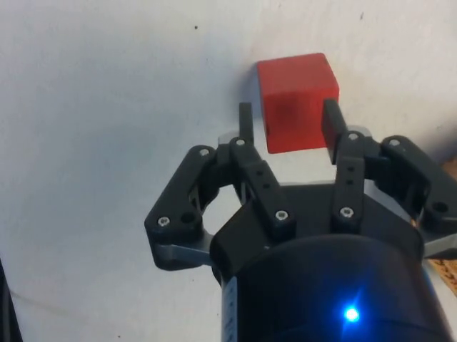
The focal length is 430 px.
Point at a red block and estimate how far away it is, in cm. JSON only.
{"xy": [297, 100], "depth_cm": 27.7}
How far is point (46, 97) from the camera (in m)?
0.336
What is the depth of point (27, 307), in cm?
50.8
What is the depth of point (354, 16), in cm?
30.2
